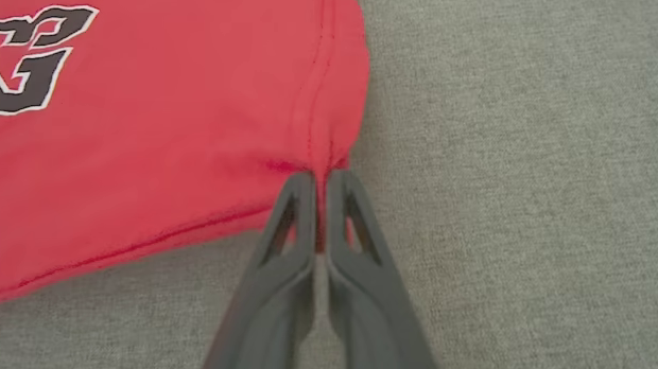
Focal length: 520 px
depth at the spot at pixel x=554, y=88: 21 centimeters
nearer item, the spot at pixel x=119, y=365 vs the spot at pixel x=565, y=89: The spot at pixel x=119, y=365
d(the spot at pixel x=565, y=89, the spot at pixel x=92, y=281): 20 centimeters
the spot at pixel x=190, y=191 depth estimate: 18 centimeters
